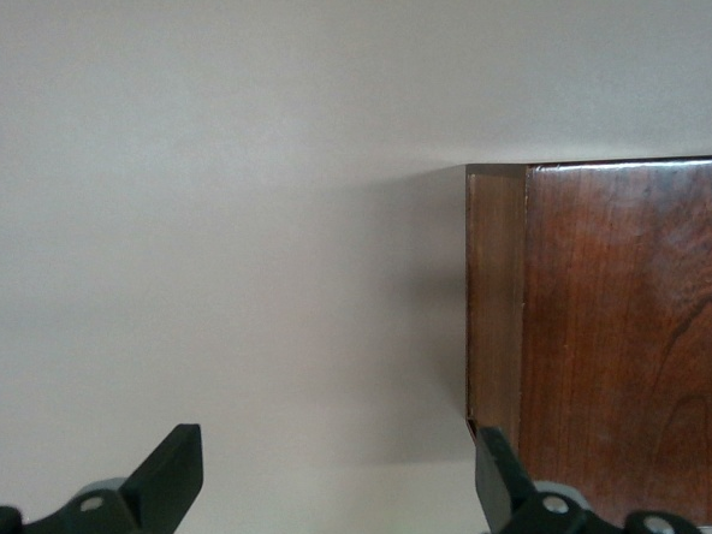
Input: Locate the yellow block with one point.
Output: can't see any yellow block
Input: How far off is the box near (x=616, y=342) from whoever took this picture?
Output: around 38.6 centimeters
Input: The spot at (x=390, y=177): how much farther than the spot at (x=704, y=243)?
Output: around 20.1 centimeters
